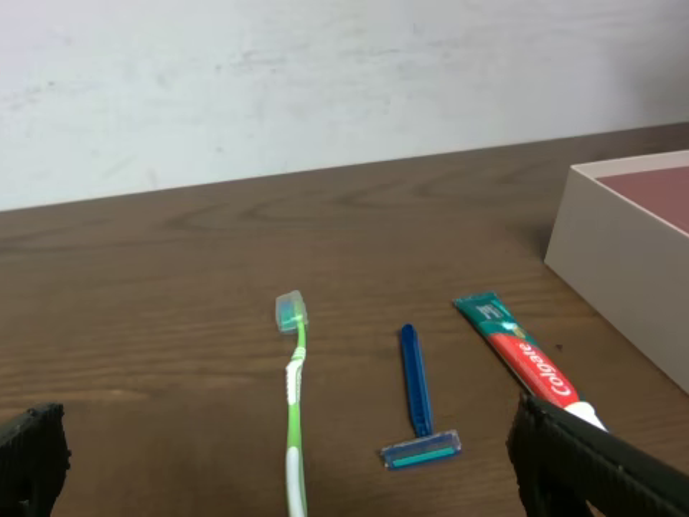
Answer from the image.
Prompt: How far into the scene is the green toothbrush, counting from the camera?
Response: roughly 37.3 centimetres

Prompt: How far into the scene is the toothpaste tube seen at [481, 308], counting from the camera?
Response: roughly 35.1 centimetres

Prompt: Before grasping the toothpaste tube, does the gripper need to go left?
Response: nope

Prompt: L/R offset to the green toothbrush from the tips?
Response: 0.9 centimetres right

